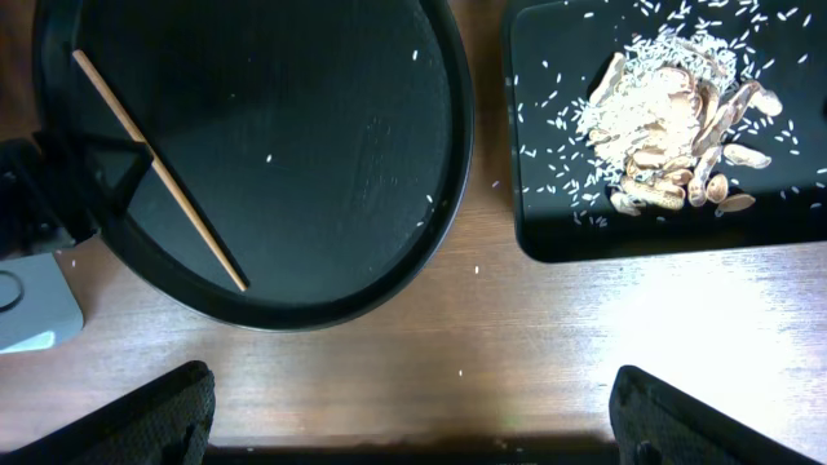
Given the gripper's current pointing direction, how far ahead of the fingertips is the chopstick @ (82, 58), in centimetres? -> 30.4 cm
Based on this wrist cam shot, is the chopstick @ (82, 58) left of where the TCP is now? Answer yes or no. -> Yes
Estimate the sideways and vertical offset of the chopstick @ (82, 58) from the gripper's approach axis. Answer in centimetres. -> 27.8 cm left / 5.9 cm up
